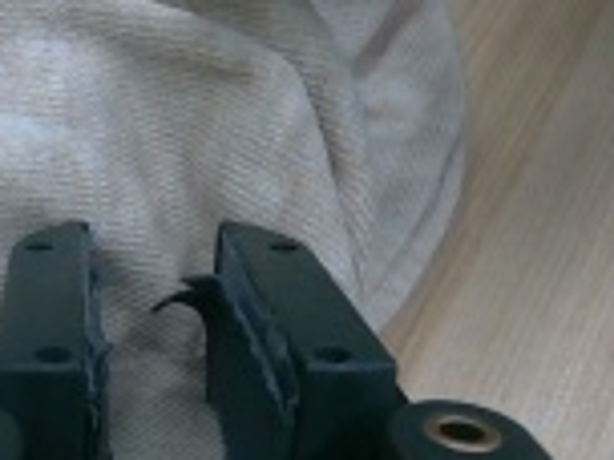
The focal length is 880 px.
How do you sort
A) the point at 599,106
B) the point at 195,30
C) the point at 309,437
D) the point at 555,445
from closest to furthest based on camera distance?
the point at 309,437 < the point at 195,30 < the point at 555,445 < the point at 599,106

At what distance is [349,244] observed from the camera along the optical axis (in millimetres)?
111

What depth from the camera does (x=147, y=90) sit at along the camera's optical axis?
10.8 centimetres

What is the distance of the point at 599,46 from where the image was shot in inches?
7.77

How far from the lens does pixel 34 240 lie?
8.9 centimetres

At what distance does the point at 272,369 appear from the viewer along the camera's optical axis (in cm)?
7.7

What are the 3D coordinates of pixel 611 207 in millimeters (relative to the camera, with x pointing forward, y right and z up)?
(170, 51, 3)

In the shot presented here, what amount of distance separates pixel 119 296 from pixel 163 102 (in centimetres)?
2.6

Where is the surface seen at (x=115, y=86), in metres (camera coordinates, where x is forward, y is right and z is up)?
(0.107, -0.023, 0.018)

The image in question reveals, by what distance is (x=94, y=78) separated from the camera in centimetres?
10.7

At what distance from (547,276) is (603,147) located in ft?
0.12

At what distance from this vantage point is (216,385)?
0.09 m

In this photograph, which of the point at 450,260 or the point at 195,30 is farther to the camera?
the point at 450,260

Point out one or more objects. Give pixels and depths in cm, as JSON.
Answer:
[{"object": "sock", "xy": [42, 90], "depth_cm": 10.5}]

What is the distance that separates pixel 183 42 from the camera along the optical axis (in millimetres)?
111

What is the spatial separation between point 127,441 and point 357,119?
51mm

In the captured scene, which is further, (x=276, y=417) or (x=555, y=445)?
(x=555, y=445)

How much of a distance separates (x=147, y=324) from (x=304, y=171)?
2.7 centimetres
